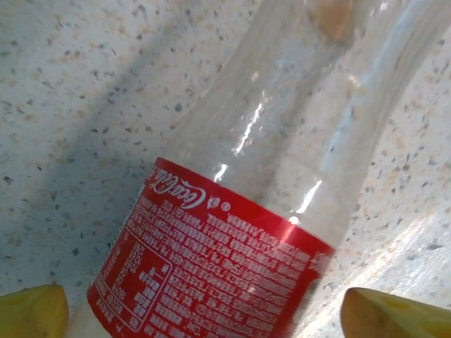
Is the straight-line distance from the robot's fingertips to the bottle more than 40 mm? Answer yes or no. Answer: No.
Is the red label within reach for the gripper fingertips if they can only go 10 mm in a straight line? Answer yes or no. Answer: No.
